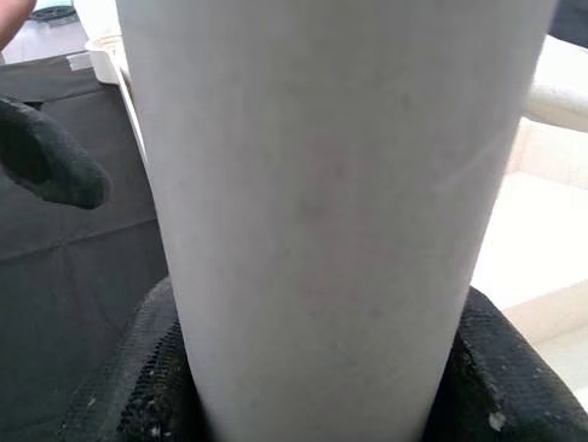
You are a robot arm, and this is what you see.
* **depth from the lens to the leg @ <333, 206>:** 1.9 in
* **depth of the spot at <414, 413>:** 2.5 in
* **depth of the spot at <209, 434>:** 2.6 in
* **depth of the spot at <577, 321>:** 8.9 in
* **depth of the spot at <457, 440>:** 2.5 in
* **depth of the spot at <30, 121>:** 6.3 in
